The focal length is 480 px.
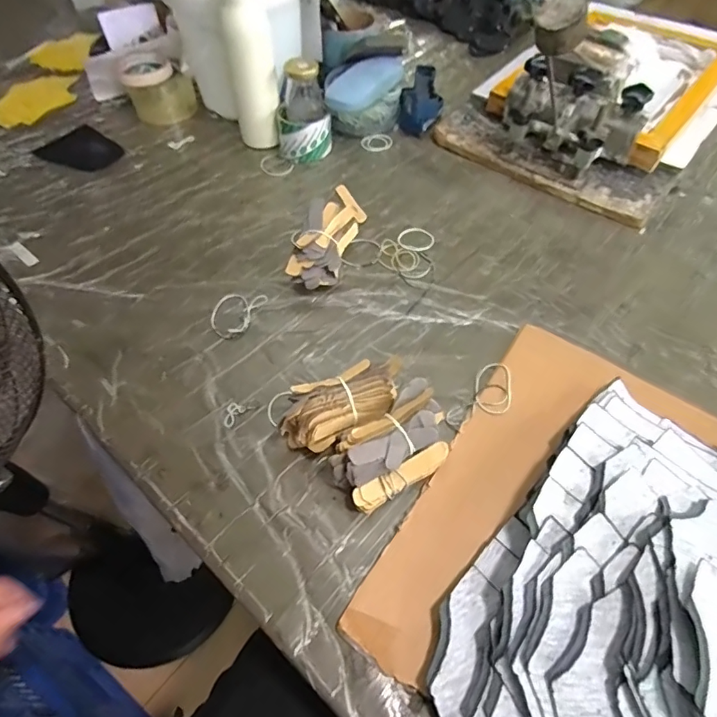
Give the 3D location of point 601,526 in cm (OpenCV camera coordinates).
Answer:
(18.3, 12.6, 36.0)

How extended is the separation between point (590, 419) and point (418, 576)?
0.688ft

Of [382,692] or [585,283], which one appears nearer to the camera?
[382,692]

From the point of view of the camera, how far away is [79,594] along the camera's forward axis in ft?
3.446

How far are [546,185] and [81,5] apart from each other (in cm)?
114.2

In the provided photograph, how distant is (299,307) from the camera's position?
56.9cm

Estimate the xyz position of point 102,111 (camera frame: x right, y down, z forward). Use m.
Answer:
(-0.443, -0.428, 0.828)

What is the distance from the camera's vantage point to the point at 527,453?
0.449m

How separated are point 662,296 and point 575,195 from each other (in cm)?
19.2

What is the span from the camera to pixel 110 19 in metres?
0.814

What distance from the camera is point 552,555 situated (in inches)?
14.03

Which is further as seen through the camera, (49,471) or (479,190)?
(49,471)

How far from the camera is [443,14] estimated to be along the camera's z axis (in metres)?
0.975

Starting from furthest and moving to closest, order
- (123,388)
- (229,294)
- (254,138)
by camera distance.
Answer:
(254,138), (229,294), (123,388)

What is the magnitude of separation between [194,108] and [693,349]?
2.705 feet

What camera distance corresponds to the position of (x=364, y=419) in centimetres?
45.2

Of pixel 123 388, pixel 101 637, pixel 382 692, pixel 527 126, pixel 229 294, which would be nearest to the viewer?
pixel 382 692

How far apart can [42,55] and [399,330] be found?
98.1 cm

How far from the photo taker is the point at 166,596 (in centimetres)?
108.1

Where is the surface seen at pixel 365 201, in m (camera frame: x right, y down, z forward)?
(0.011, -0.229, 0.695)

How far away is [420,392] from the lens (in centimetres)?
45.3

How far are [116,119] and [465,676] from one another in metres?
0.943

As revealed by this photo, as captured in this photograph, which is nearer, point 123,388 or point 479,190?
point 123,388
